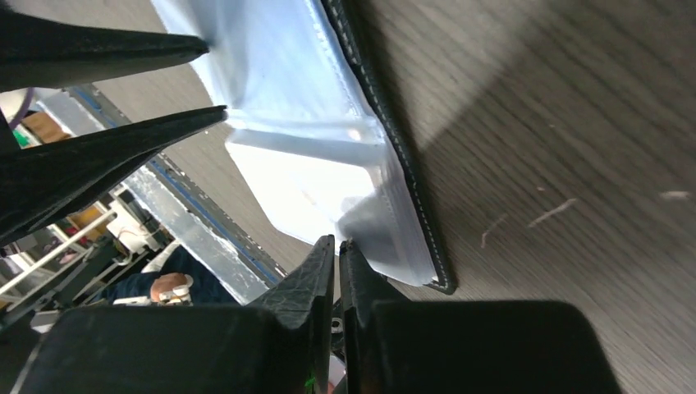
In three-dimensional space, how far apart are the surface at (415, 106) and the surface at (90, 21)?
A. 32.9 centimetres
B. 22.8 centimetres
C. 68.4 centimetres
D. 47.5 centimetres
B.
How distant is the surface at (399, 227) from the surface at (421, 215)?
0.8 centimetres
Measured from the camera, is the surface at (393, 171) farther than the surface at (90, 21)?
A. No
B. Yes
A.
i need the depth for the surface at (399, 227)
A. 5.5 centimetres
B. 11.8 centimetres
B.
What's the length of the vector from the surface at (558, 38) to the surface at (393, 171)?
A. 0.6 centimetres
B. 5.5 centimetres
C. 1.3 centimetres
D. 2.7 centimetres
B.
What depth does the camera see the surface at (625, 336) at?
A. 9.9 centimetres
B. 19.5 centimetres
A.
